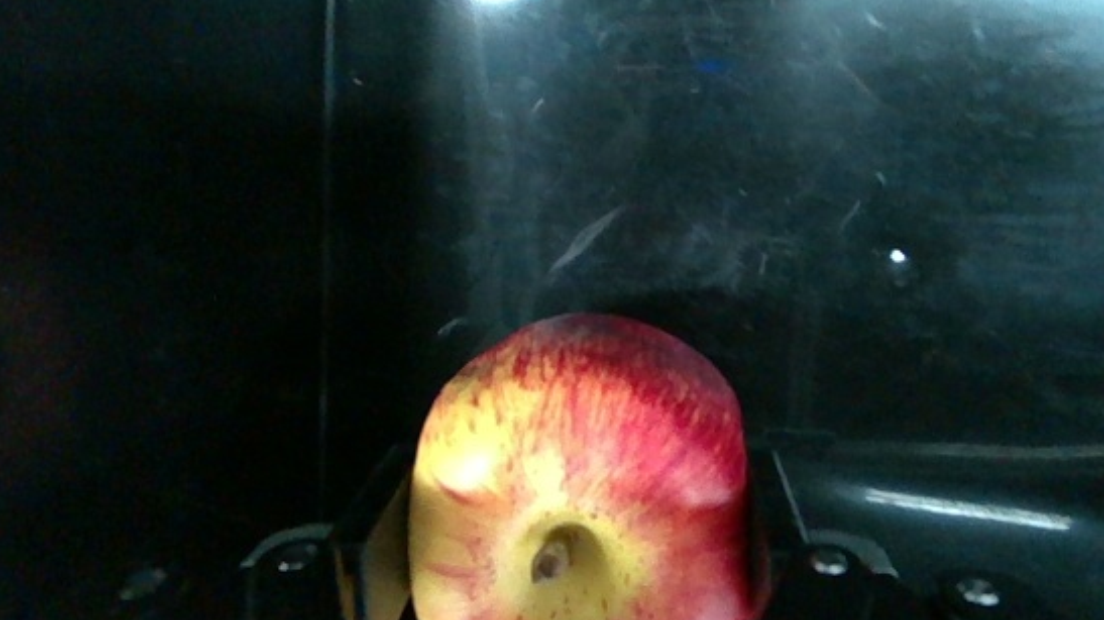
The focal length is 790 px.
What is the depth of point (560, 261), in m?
0.20
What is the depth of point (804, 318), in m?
0.20
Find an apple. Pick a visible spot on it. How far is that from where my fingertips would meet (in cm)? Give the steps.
Where the fingertips would meet: at (583, 510), depth ≈ 16.4 cm
Apple: at (582, 560), depth ≈ 13.4 cm
Forward = object depth - fingertip depth = 13.4 - 16.4 = -3.0 cm
Right of the fingertips ≈ 0.2 cm
Down from the fingertips ≈ -0.3 cm
Total distance = √(forward² + right² + down²) = √((-3.0)² + 0.2² + (-0.3)²) = 3.0 cm
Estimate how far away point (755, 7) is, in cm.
18.4
